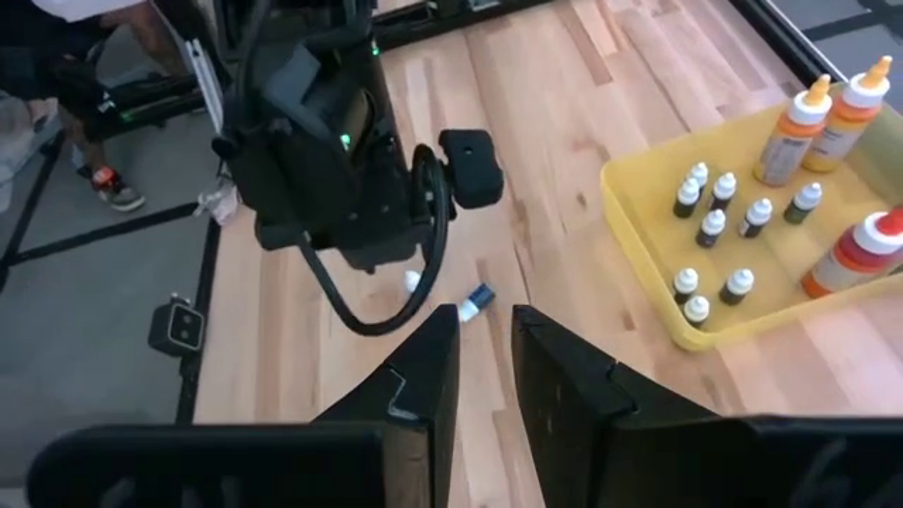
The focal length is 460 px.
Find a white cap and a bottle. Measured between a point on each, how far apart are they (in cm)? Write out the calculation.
White cap: pixel (697, 304), depth ≈ 37.8 cm
Bottle: pixel (800, 124), depth ≈ 39.3 cm
Difference across the image ≈ 18.2 cm
Depth difference = 39.3 - 37.8 = 1.5 cm
Distance = sqrt(difference across the image^2 + depth difference^2) = sqrt(18.2^2 + 1.5^2) = 18.3 cm
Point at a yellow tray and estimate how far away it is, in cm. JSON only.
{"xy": [641, 177], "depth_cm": 45.6}
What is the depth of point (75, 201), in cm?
207.6
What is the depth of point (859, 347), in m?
0.37
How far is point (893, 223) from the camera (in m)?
0.31
